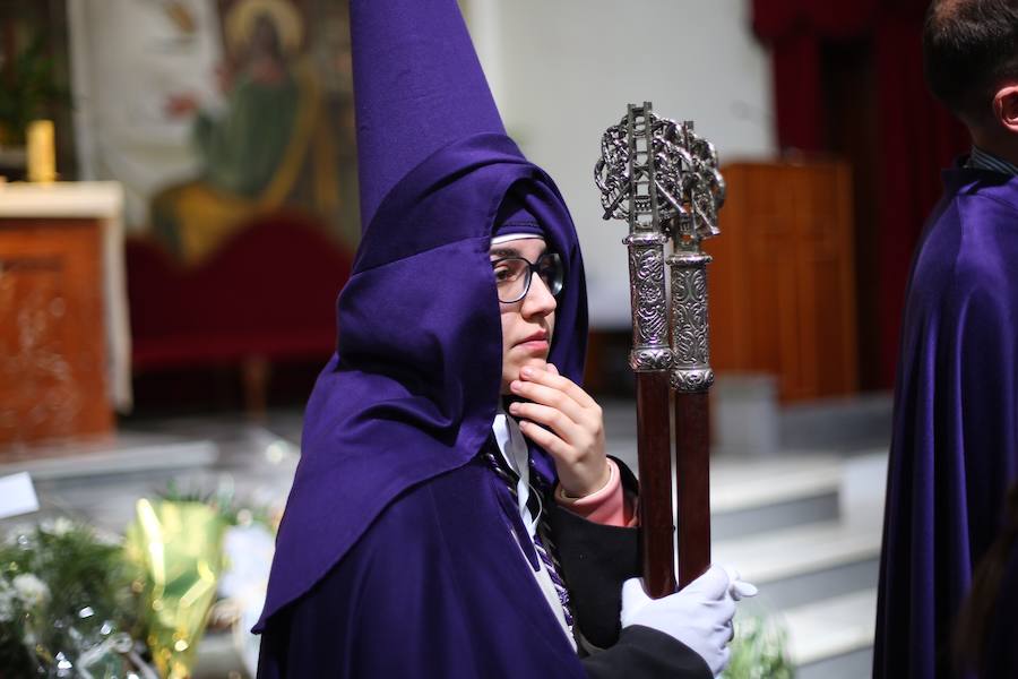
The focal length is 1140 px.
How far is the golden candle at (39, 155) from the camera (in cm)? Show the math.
Edges: (39, 119), (42, 183)
Actual size ≈ 32.3 cm
Size in pixels = √((42 − 39)² + (183 − 119)²) = 64 px
Depth = focal length × actual size / size in pixels = 1140 × 32.3 / 64 = 575.3 cm
